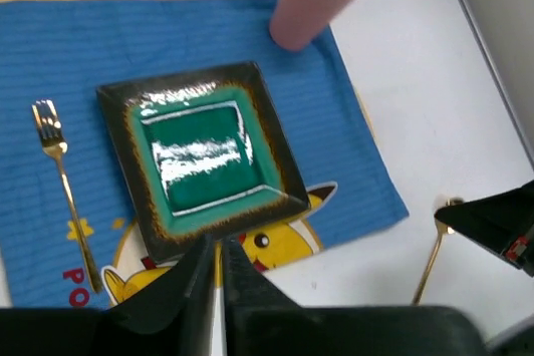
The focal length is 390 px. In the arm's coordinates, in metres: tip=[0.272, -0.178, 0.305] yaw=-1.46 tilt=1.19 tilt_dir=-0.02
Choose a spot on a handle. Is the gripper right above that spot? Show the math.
Handle: pixel (89, 263)
Going straight down, the gripper lands at: (140, 286)
Offset right in the picture ≈ -0.054 m
Offset up in the picture ≈ 0.023 m
Picture right, in the arm's axes = (cos(yaw), sin(yaw)) = (cos(-1.46), sin(-1.46)) = (0.111, -0.994)
Picture up, in the arm's axes = (-sin(yaw), cos(yaw)) = (0.994, 0.111)
Move = offset right * picture right + offset up * picture up = -0.054 * (0.111, -0.994) + 0.023 * (0.994, 0.111) = (0.017, 0.056) m
New position = tip + move = (0.272, -0.178) + (0.017, 0.056) = (0.289, -0.122) m
Length of the move = sqrt(0.017^2 + 0.056^2) = 0.059 m
Lined up (within 0.02 m)? 0.059 >= 0.02, so no
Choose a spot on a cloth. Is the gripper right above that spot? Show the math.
Cloth: pixel (55, 45)
Going straight down, the gripper lands at: (140, 286)
Offset right in the picture ≈ -0.111 m
Offset up in the picture ≈ 0.259 m
Picture right, in the arm's axes = (cos(yaw), sin(yaw)) = (cos(-1.46), sin(-1.46)) = (0.111, -0.994)
Picture up, in the arm's axes = (-sin(yaw), cos(yaw)) = (0.994, 0.111)
Move = offset right * picture right + offset up * picture up = -0.111 * (0.111, -0.994) + 0.259 * (0.994, 0.111) = (0.245, 0.139) m
New position = tip + move = (0.272, -0.178) + (0.245, 0.139) = (0.517, -0.039) m
Length of the move = sqrt(0.245^2 + 0.139^2) = 0.282 m
Lined up (within 0.02 m)? 0.282 >= 0.02, so no
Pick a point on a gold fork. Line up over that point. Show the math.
Gold fork: pixel (46, 120)
Going straight down, the gripper lands at: (140, 286)
Offset right in the picture ≈ -0.112 m
Offset up in the picture ≈ 0.172 m
Picture right, in the arm's axes = (cos(yaw), sin(yaw)) = (cos(-1.46), sin(-1.46)) = (0.111, -0.994)
Picture up, in the arm's axes = (-sin(yaw), cos(yaw)) = (0.994, 0.111)
Move = offset right * picture right + offset up * picture up = -0.112 * (0.111, -0.994) + 0.172 * (0.994, 0.111) = (0.159, 0.130) m
New position = tip + move = (0.272, -0.178) + (0.159, 0.130) = (0.431, -0.048) m
Length of the move = sqrt(0.159^2 + 0.130^2) = 0.205 m
Lined up before the move (within 0.02 m)? 0.205 >= 0.02, so no
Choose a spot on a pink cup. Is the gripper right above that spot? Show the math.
Pink cup: pixel (303, 18)
Going straight down, the gripper lands at: (140, 286)
Offset right in the picture ≈ 0.171 m
Offset up in the picture ≈ 0.322 m
Picture right, in the arm's axes = (cos(yaw), sin(yaw)) = (cos(-1.46), sin(-1.46)) = (0.111, -0.994)
Picture up, in the arm's axes = (-sin(yaw), cos(yaw)) = (0.994, 0.111)
Move = offset right * picture right + offset up * picture up = 0.171 * (0.111, -0.994) + 0.322 * (0.994, 0.111) = (0.339, -0.134) m
New position = tip + move = (0.272, -0.178) + (0.339, -0.134) = (0.611, -0.312) m
Length of the move = sqrt(0.339^2 + (-0.134)^2) = 0.365 m
Lined up (within 0.02 m)? 0.365 >= 0.02, so no
